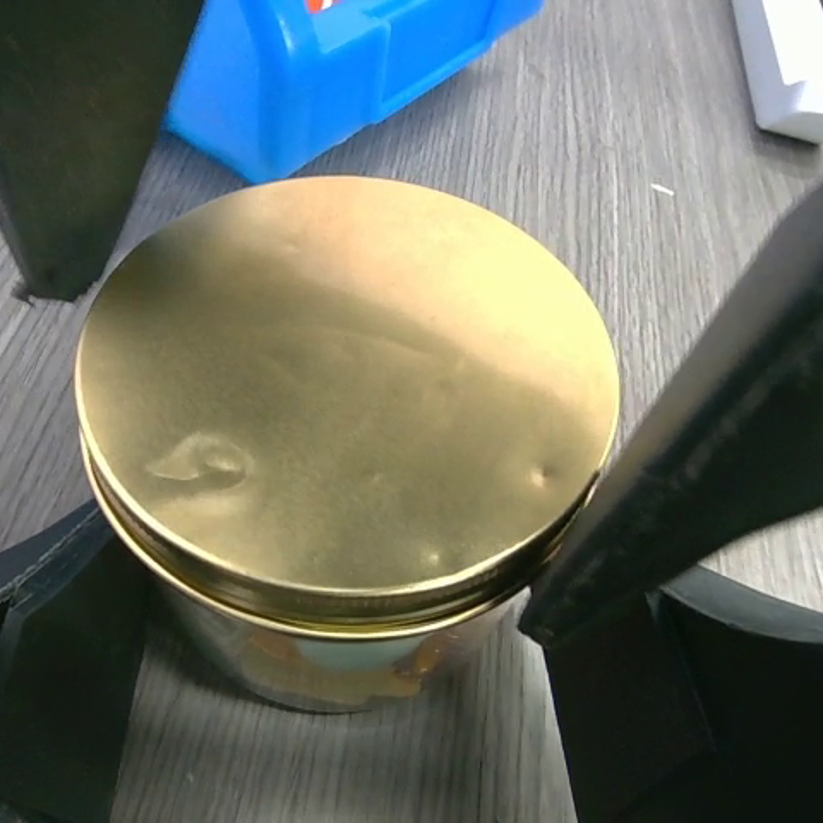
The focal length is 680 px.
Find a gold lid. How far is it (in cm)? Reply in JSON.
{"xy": [348, 381], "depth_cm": 9.8}
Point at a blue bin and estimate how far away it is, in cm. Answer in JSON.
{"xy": [283, 78], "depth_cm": 16.4}
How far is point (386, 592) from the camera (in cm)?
8.1
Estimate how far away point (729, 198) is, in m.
0.26
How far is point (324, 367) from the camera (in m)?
0.10
